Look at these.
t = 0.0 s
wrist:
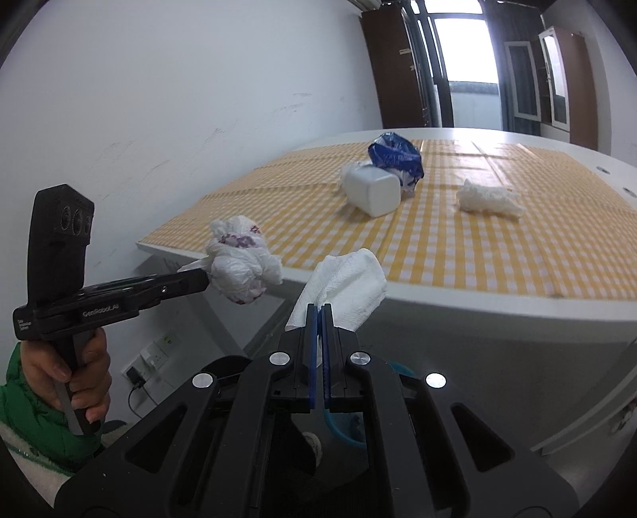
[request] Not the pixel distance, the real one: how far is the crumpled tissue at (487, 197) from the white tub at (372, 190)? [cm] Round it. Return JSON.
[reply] {"answer_cm": 16}
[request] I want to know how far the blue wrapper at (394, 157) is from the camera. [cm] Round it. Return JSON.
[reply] {"answer_cm": 32}
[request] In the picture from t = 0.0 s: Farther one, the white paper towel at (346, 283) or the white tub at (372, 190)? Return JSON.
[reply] {"answer": "white tub"}
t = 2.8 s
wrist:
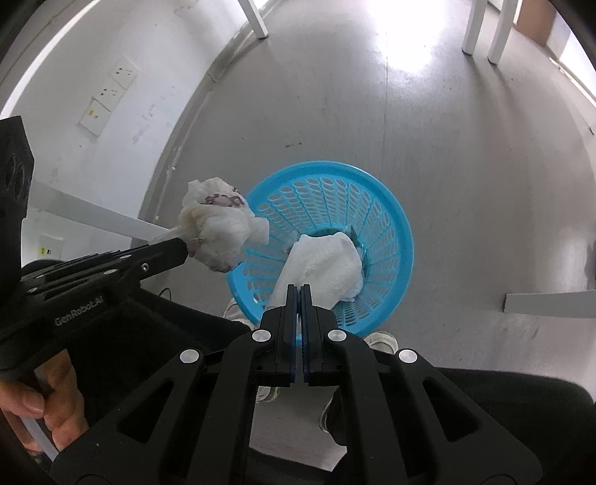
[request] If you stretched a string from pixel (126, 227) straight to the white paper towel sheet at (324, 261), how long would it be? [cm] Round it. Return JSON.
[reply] {"answer_cm": 52}
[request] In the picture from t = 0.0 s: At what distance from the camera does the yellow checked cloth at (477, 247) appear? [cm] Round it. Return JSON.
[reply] {"answer_cm": 22}
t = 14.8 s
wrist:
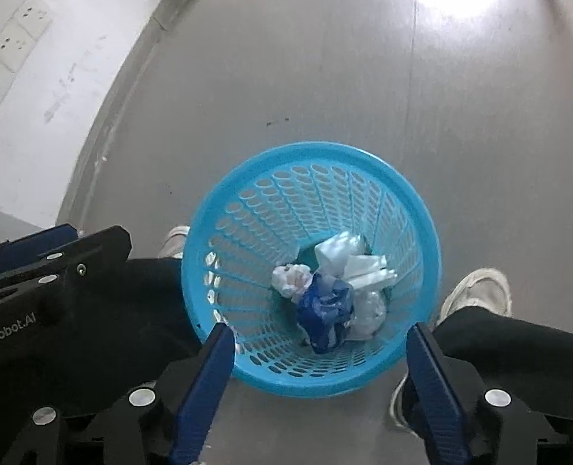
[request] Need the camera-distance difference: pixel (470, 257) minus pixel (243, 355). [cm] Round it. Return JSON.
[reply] {"answer_cm": 17}
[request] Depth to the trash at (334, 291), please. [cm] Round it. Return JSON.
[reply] {"answer_cm": 45}
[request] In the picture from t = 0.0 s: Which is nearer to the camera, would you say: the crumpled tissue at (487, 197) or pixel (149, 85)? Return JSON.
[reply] {"answer": "crumpled tissue at (487, 197)"}
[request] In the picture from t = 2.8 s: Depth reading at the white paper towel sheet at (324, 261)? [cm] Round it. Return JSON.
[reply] {"answer_cm": 15}
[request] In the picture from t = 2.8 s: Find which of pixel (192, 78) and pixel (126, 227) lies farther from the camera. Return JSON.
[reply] {"answer": "pixel (192, 78)"}
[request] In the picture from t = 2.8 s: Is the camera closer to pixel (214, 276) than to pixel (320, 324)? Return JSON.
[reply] {"answer": false}
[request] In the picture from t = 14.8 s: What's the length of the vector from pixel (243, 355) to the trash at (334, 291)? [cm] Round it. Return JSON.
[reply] {"answer_cm": 15}
